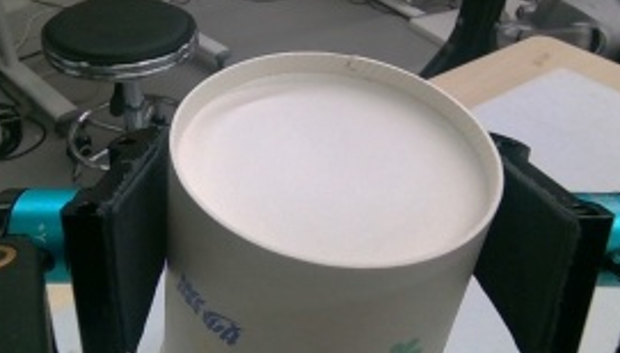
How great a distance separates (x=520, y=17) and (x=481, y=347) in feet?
7.013

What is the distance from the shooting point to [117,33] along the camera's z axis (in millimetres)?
962

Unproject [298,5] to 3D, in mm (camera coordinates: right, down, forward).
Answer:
(-55, -771, 2220)

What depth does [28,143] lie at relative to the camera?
1.324 meters

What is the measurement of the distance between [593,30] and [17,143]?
6.067 ft

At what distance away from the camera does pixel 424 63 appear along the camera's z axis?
76.21 inches

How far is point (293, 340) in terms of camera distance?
8.0cm

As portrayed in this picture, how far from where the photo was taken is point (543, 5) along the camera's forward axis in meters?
1.917

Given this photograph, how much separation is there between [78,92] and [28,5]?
761mm

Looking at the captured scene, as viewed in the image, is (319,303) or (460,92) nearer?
(319,303)

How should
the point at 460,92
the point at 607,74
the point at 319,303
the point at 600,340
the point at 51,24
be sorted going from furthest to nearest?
the point at 51,24 > the point at 607,74 > the point at 460,92 > the point at 600,340 > the point at 319,303

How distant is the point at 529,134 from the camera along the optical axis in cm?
44.9

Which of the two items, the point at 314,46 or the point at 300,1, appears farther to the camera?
the point at 300,1

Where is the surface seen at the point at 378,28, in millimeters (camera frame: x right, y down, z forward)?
(288, -629, 2123)

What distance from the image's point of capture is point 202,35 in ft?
5.876

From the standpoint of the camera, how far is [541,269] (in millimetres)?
84

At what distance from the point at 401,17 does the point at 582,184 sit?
1.965 m
